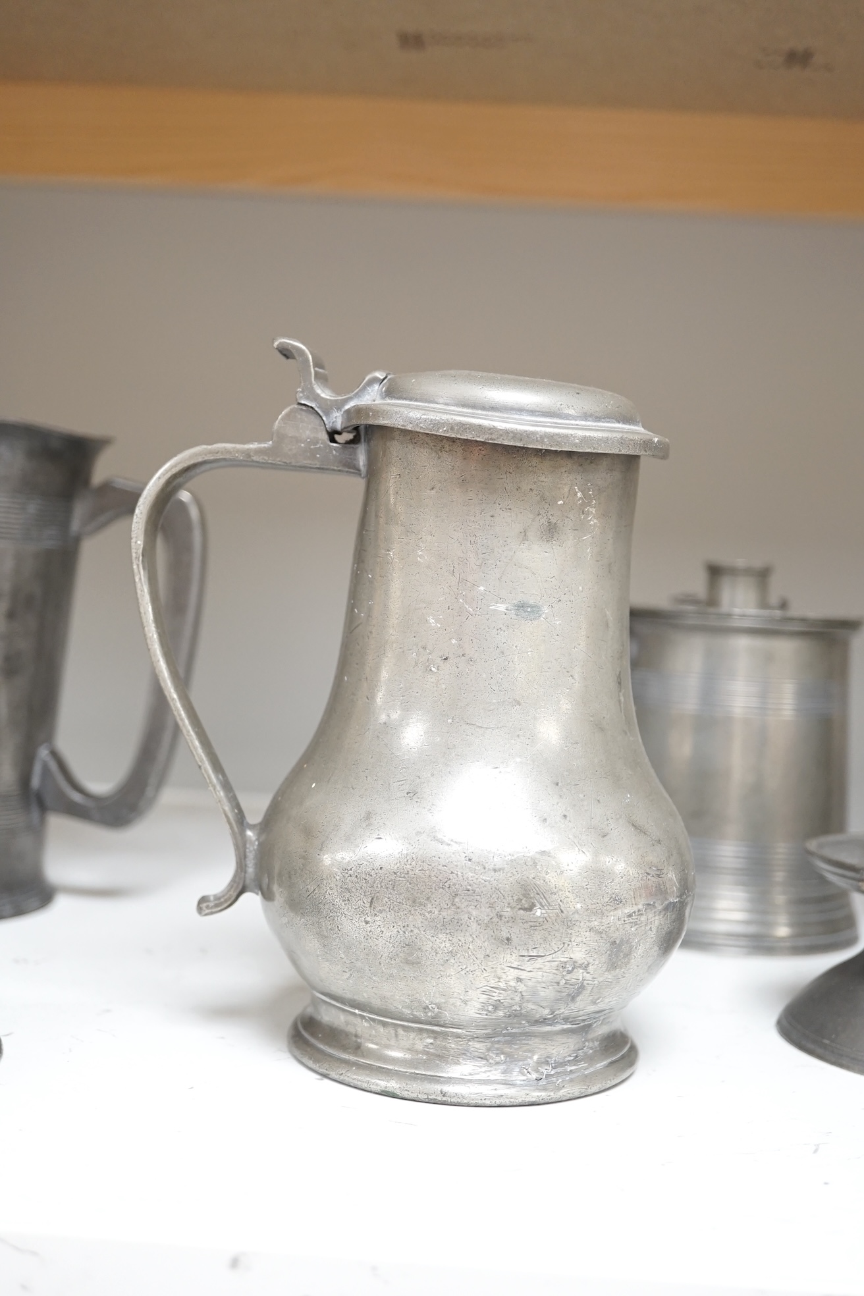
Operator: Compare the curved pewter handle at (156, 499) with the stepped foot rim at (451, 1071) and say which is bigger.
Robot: The curved pewter handle
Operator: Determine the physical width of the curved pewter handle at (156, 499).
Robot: Approximately 3.0 in
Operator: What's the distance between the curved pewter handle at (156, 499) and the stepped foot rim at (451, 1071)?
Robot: Approximately 7.5 in
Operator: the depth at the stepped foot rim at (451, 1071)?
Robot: Approximately 22.4 in
